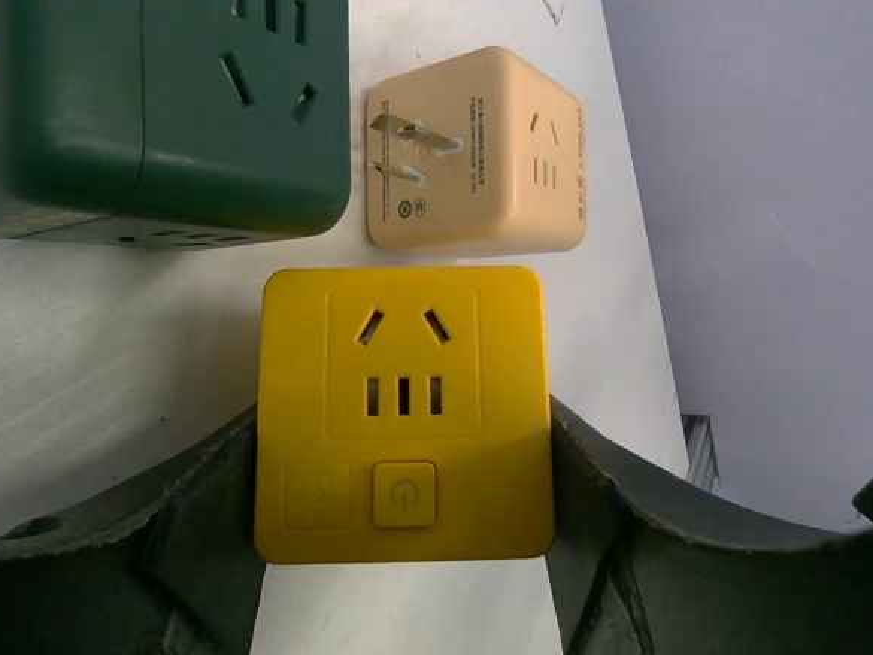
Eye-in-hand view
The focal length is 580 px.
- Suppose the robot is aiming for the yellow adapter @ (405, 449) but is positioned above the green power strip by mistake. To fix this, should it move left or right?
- right
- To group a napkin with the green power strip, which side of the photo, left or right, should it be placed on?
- left
